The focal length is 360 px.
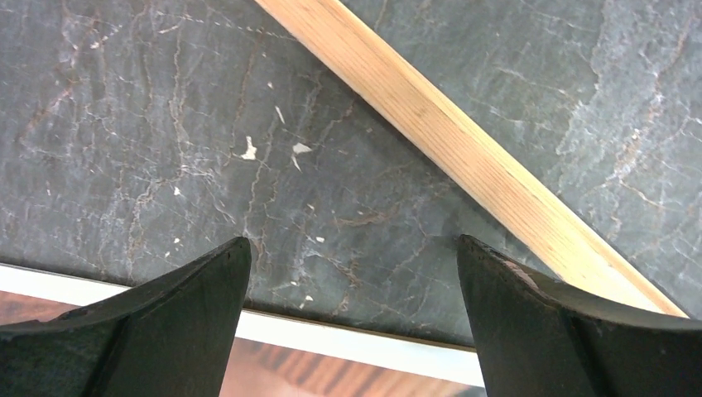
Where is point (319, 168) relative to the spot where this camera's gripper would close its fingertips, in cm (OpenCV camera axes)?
(-1.4, -3.2, 0.9)

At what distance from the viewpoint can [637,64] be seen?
12.5 centimetres

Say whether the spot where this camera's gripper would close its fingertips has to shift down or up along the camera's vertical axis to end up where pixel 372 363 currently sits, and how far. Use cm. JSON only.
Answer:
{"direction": "down", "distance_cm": 6.0}

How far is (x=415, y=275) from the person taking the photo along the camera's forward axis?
160 millimetres

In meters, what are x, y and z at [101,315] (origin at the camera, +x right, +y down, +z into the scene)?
(-0.051, 0.023, 0.071)

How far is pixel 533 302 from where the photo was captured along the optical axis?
0.085 metres

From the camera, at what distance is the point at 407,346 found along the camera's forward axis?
0.543ft

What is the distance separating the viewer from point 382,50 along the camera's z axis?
0.460ft

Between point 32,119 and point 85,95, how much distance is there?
38mm

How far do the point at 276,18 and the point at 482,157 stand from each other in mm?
102

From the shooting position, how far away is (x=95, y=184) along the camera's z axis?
0.187 m

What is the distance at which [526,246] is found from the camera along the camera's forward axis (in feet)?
0.477

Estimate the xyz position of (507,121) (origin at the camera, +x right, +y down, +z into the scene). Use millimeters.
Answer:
(58, -30, 138)

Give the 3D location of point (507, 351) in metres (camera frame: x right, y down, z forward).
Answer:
(0.042, 0.043, 0.100)

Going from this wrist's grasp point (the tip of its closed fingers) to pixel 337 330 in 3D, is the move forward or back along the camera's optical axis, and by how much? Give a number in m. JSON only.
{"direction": "forward", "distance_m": 0.022}

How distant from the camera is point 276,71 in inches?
6.03

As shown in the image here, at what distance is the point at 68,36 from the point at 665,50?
25.2cm

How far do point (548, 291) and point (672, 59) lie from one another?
3.95 inches

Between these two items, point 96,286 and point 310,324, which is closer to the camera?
point 310,324

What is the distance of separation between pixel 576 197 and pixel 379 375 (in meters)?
0.118

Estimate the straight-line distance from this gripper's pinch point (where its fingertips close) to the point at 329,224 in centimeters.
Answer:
1.9

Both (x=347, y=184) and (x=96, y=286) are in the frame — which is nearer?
(x=347, y=184)

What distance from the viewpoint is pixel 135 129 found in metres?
0.175

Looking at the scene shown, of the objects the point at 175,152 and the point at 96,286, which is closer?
the point at 175,152

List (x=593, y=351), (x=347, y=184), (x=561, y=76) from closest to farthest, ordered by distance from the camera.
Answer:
(x=593, y=351), (x=561, y=76), (x=347, y=184)

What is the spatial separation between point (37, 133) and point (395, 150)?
0.623ft

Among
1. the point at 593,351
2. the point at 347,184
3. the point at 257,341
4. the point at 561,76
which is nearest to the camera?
the point at 593,351
